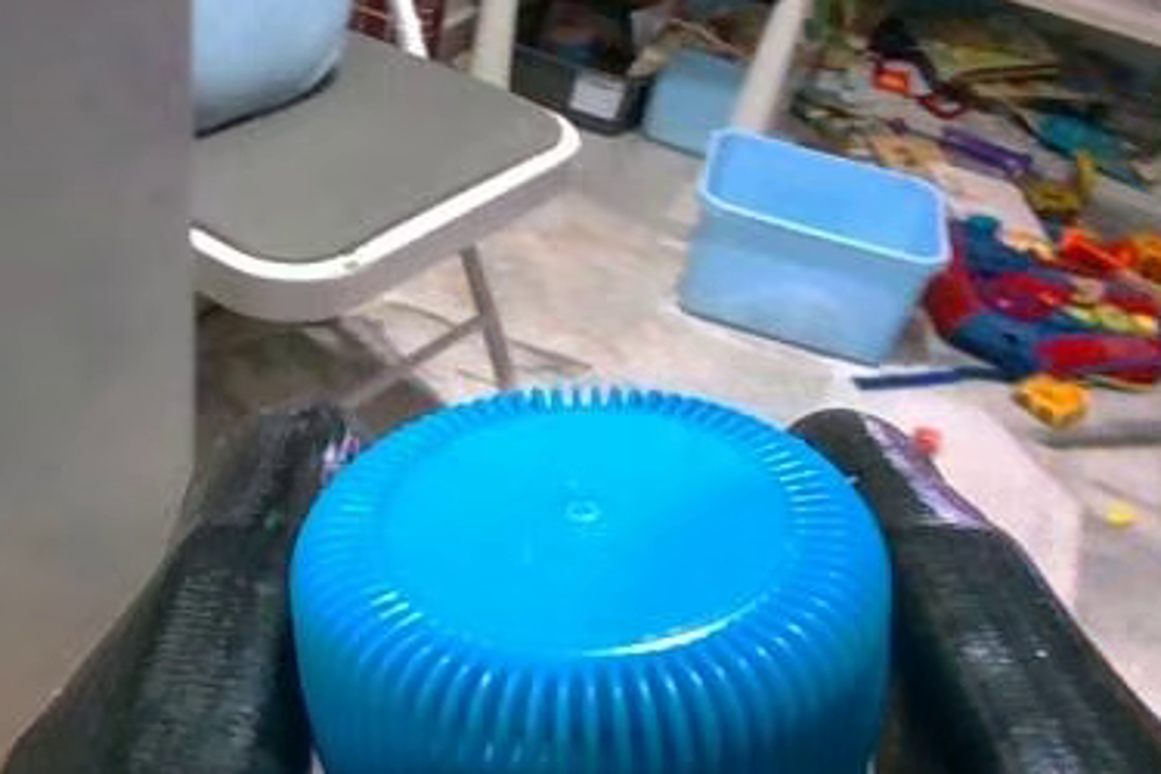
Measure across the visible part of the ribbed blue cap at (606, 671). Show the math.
Physical size ≈ 3.1 cm
Opposite edges: (301, 671), (887, 671)
Size in pixels = 887 − 301 = 586 px
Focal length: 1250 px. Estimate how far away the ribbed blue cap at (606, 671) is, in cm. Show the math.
Depth = focal length × physical size ÷ size in pixels = 1250 × 3.1 ÷ 586 = 6.6 cm
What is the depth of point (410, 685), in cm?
6.1
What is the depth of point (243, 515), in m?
0.075
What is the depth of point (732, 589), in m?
0.064
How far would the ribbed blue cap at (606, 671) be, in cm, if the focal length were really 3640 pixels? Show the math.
Depth = focal length × physical size ÷ size in pixels = 3640 × 3.1 ÷ 586 = 19.3 cm
